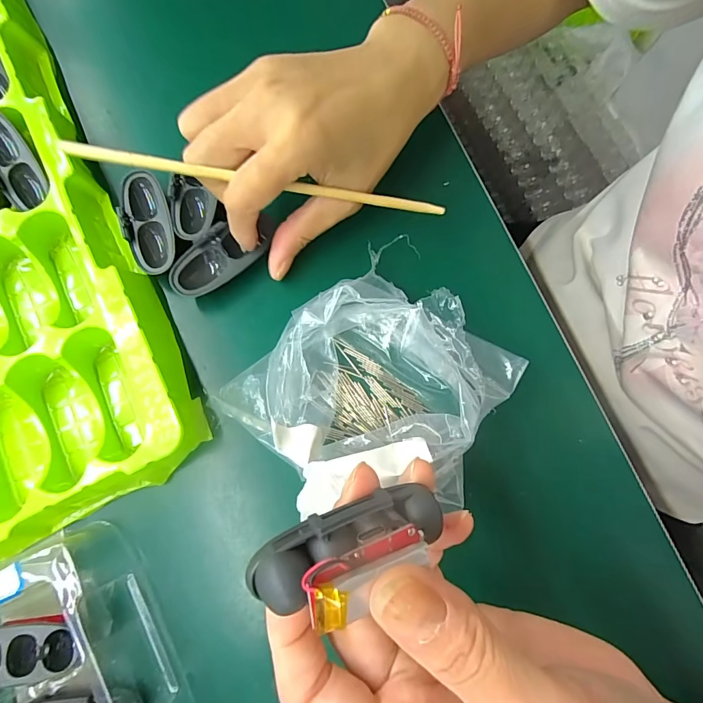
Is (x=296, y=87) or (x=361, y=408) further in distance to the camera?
(x=361, y=408)

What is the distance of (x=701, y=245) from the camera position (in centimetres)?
21.4

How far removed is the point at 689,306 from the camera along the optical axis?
0.24 metres

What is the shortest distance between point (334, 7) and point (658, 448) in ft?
2.11

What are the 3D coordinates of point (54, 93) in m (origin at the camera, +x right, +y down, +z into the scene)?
(-0.194, -0.168, 0.264)

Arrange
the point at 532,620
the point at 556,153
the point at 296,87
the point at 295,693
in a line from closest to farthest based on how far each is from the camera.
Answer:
1. the point at 295,693
2. the point at 532,620
3. the point at 296,87
4. the point at 556,153

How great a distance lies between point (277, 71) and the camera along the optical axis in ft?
0.62

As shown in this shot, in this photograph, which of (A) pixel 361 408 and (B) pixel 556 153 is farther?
(B) pixel 556 153

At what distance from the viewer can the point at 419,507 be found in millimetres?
129

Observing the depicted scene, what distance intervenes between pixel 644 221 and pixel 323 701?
29.3cm

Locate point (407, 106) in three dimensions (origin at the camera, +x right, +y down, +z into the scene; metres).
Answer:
(0.028, -0.125, 0.212)

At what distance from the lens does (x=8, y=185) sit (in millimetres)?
232

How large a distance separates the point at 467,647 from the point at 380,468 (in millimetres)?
80

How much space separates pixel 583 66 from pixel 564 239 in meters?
0.75

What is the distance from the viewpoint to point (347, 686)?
4.78 inches

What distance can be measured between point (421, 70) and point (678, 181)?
14.9cm

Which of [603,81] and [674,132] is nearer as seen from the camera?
[674,132]

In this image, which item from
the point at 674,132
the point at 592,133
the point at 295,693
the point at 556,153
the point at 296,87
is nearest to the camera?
the point at 295,693

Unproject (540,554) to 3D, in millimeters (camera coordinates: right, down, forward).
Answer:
(101, 109, 213)

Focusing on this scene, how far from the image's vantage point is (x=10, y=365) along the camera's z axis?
201mm

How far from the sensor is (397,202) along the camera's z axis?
0.23 metres

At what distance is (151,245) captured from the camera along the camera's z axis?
235 millimetres

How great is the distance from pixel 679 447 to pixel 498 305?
18.0cm
